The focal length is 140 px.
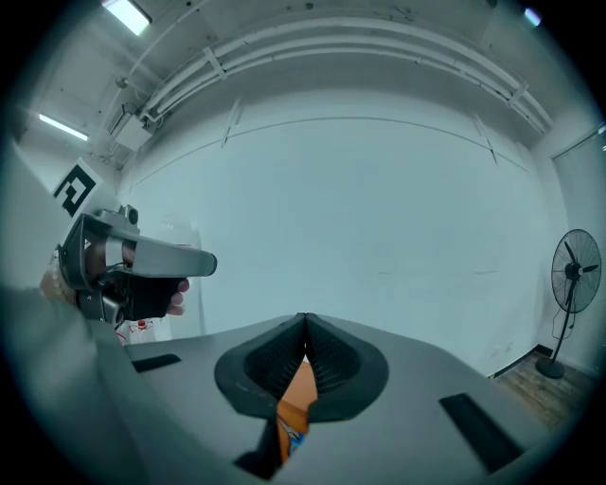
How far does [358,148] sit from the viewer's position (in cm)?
80.1

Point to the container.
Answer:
(298,390)

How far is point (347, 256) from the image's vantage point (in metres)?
0.752

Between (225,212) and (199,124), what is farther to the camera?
(199,124)

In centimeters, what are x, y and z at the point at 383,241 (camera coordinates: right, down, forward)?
(42.6, -0.8, 72.3)

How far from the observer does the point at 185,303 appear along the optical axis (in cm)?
75.9

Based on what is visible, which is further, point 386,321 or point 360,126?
point 360,126

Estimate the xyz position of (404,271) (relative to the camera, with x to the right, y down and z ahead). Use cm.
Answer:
(54.4, 15.7, 67.9)

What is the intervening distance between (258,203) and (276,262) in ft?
1.311

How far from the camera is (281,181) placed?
86.5 centimetres

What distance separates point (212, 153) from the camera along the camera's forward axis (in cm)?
102.2

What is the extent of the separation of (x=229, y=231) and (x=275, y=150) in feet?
2.141

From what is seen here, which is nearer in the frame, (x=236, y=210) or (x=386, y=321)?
(x=386, y=321)

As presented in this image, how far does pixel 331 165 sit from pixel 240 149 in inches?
29.34

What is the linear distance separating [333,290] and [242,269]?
56.4cm

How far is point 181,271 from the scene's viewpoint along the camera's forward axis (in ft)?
0.342

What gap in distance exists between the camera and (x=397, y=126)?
762 millimetres

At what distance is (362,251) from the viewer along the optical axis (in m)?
0.740
